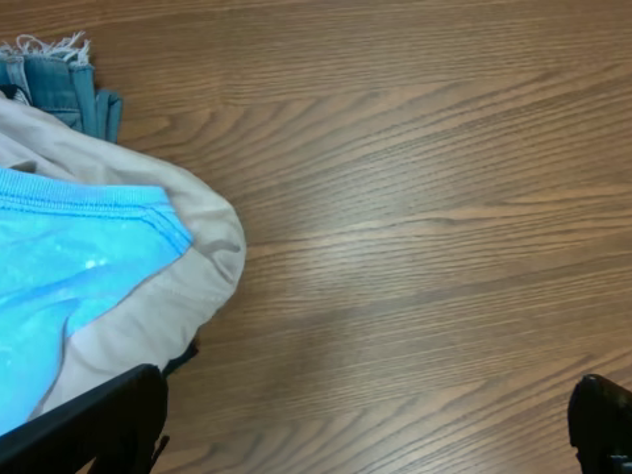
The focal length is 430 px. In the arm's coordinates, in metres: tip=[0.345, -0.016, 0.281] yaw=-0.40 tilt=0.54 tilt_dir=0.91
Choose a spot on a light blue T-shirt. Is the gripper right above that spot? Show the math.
Light blue T-shirt: at (21, 296)
Spot straight below the gripper: (319, 294)
Offset right in the picture ≈ -0.170 m
Offset up in the picture ≈ 0.007 m
Picture right, in the arm's axes = (cos(yaw), sin(yaw)) = (cos(-0.40), sin(-0.40)) = (0.921, -0.389)
Picture up, in the arm's axes = (-sin(yaw), cos(yaw)) = (0.389, 0.921)
Move = offset right · picture right + offset up · picture up = -0.170 · (0.921, -0.389) + 0.007 · (0.389, 0.921) = (-0.154, 0.073) m
New position = tip + move = (0.345, -0.016) + (-0.154, 0.073) = (0.191, 0.057) m
Distance to move = √((-0.154)² + 0.073²) = 0.170 m
Lined up (within 0.02 m)? 0.170 ≥ 0.02, so no
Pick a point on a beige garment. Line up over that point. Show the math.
Beige garment: at (199, 244)
Spot straight below the gripper: (319, 294)
Offset right in the picture ≈ -0.085 m
Offset up in the picture ≈ 0.040 m
Picture right, in the arm's axes = (cos(yaw), sin(yaw)) = (cos(-0.40), sin(-0.40)) = (0.921, -0.389)
Picture up, in the arm's axes = (-sin(yaw), cos(yaw)) = (0.389, 0.921)
Move = offset right · picture right + offset up · picture up = -0.085 · (0.921, -0.389) + 0.040 · (0.389, 0.921) = (-0.063, 0.070) m
New position = tip + move = (0.345, -0.016) + (-0.063, 0.070) = (0.282, 0.054) m
Distance to move = √((-0.063)² + 0.070²) = 0.094 m
Lined up to begin with (within 0.02 m)? 0.094 ≥ 0.02, so no
